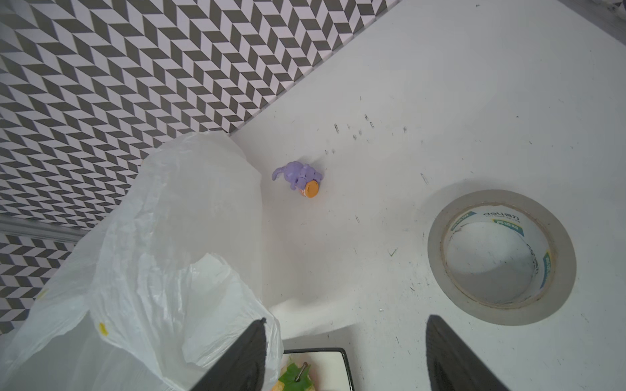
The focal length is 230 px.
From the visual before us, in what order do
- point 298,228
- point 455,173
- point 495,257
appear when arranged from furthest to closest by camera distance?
1. point 298,228
2. point 455,173
3. point 495,257

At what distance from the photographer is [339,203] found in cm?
31.6

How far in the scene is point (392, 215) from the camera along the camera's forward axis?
0.271 meters

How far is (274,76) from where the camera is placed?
0.468 m

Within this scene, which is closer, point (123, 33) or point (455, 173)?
point (455, 173)

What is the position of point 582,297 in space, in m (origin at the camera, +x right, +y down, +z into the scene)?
(0.220, 0.078, 0.165)

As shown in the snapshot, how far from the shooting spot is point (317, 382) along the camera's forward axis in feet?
0.808

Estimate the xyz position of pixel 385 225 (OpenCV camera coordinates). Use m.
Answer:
(0.091, 0.035, 0.271)

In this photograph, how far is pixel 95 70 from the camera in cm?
41.3

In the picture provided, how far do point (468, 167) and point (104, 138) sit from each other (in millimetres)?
680

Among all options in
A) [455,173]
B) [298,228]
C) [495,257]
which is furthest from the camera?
[298,228]

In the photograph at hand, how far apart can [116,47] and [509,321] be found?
60.3 centimetres

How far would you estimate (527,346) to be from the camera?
0.171 m

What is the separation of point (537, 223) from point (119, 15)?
0.570 m

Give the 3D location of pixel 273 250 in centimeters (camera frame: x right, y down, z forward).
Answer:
(-5.8, 7.9, 34.5)

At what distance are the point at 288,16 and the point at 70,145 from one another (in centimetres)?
51.3

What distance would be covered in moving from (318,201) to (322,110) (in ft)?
0.533

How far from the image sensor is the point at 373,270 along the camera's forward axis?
260 millimetres

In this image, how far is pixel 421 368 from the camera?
8.06 inches

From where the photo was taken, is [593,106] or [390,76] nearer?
[593,106]

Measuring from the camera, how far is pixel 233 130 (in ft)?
1.750

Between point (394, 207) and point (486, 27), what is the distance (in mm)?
269
